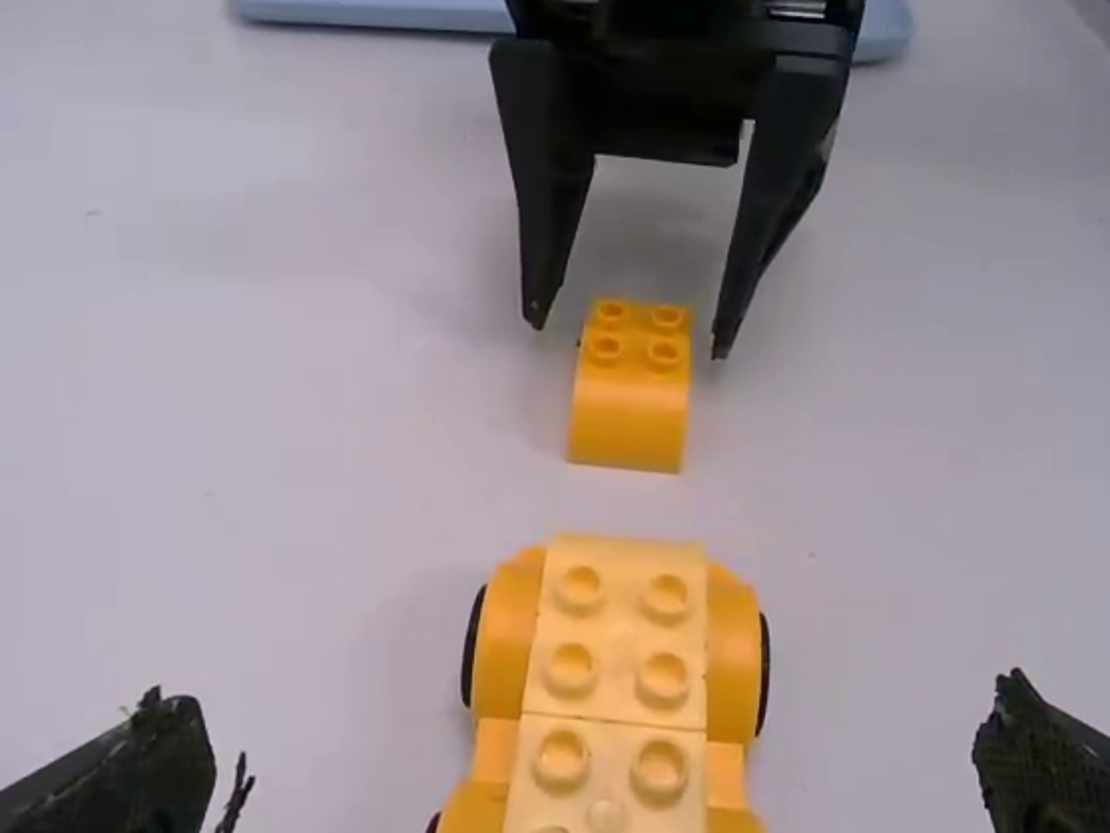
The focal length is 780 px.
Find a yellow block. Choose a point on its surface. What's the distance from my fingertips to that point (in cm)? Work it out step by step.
Where the fingertips would meet: pixel (585, 740), depth ≈ 9.5 cm
Yellow block: pixel (632, 379), depth ≈ 21.3 cm
Forward = object depth - fingertip depth = 21.3 - 9.5 = 11.8 cm
Right of the fingertips ≈ 1.4 cm
Down from the fingertips ≈ -5.6 cm
Distance = √(forward² + right² + down²) = √(11.8² + 1.4² + (-5.6)²) = 13.1 cm
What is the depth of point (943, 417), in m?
0.238
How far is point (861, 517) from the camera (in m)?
0.211
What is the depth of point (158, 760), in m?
0.084
